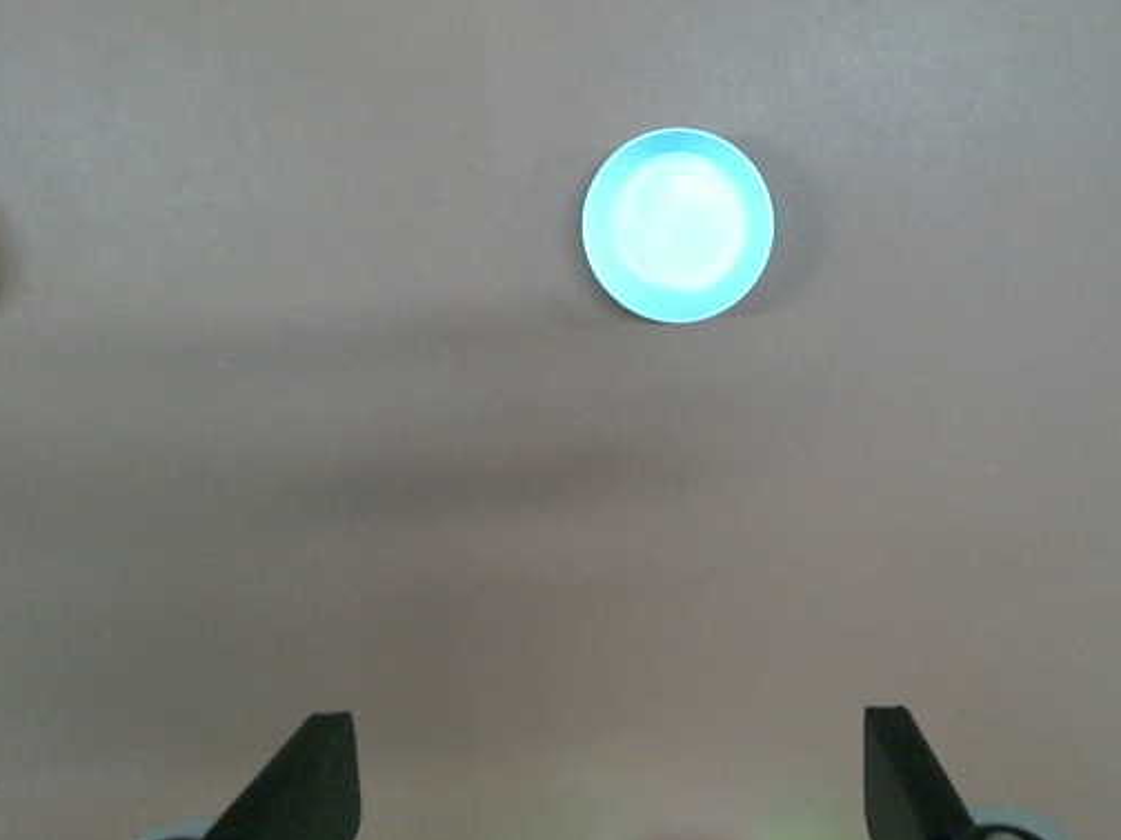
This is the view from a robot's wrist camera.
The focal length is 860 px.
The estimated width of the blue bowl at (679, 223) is 12.3 centimetres.
